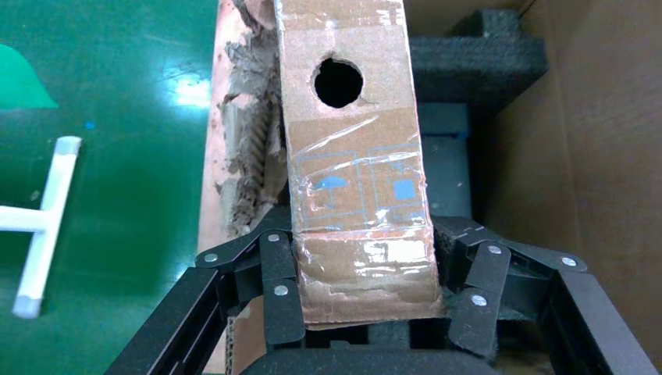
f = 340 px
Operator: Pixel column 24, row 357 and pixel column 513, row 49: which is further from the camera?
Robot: pixel column 24, row 357
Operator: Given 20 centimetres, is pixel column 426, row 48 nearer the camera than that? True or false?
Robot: False
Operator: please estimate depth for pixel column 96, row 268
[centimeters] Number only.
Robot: 41.7
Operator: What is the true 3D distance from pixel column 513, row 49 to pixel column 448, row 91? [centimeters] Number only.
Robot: 7.3
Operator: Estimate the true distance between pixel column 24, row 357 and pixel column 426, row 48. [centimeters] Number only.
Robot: 58.2
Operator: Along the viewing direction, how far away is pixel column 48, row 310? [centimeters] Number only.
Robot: 41.0
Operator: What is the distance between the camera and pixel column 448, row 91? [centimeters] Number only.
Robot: 38.3
